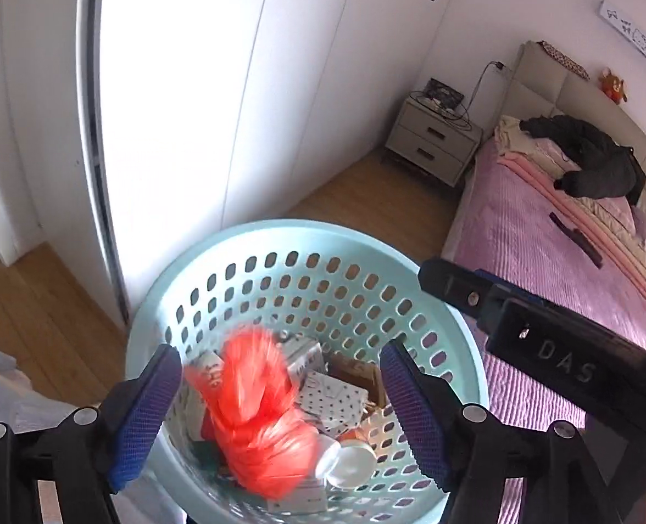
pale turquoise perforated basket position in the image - (316, 249)
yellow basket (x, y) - not in view
